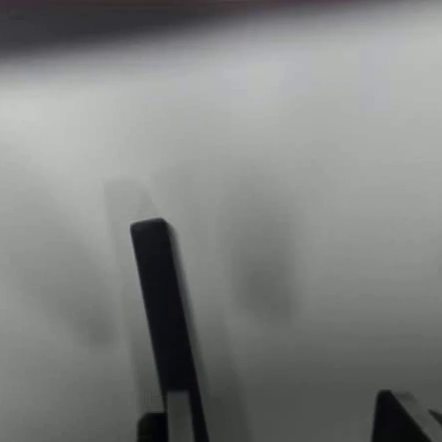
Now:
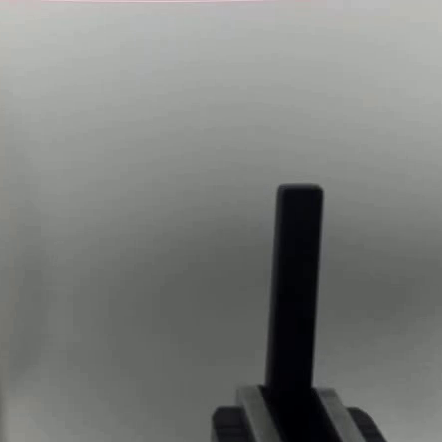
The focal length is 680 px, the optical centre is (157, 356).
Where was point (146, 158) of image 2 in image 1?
[284, 360]
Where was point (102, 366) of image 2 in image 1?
out of view
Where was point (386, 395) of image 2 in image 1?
out of view
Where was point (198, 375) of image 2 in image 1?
out of view
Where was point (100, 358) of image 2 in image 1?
out of view
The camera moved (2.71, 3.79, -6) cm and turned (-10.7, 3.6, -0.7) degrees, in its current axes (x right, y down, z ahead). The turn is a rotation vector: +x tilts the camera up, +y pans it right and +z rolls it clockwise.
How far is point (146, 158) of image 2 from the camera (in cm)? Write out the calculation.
Match in image 1: (284, 360)
Lens distortion: small
Corrected for the turn = (284, 360) rotated by (10.7, -3.6, 0.7) degrees = (243, 234)
Disparity in x = 243 - 146 = 97 px
Pixels from centre = 243 - 157 = 86 px
Depth = (focal length · move right - pixels from centre · move ahead) / disparity = (680 · 2.71 - 86 · (-6)) / 97 = (1842.8 - (-516)) / 97 = 2358.8 / 97 = 24.3 cm
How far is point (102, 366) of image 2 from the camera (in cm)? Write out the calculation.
Match in image 1: out of view, so can't triangulate
Depth by eye ≈ 28.4 cm
